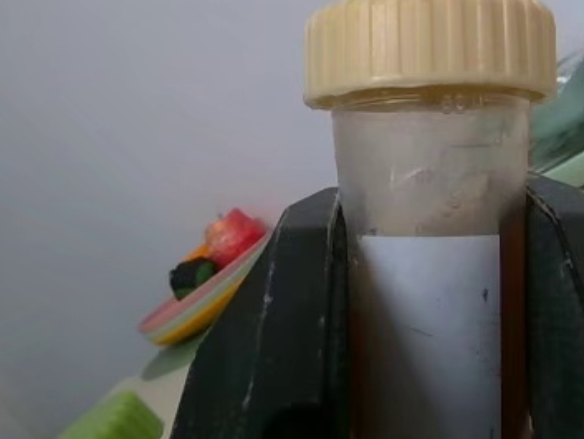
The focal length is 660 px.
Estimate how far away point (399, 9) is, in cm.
7.3
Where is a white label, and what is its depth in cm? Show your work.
Pixel: (427, 292)
Edges: (361, 400), (500, 398)
Size in pixels = √((500 - 361)² + (400 - 398)²) = 139 px
Actual size ≈ 1.7 cm
Distance = focal length × actual size / size in pixels = 660 × 1.7 / 139 = 8.1 cm
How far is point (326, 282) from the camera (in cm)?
6.9
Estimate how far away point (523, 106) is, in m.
0.08
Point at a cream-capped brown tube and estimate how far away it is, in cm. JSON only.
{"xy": [427, 77], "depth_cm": 7.2}
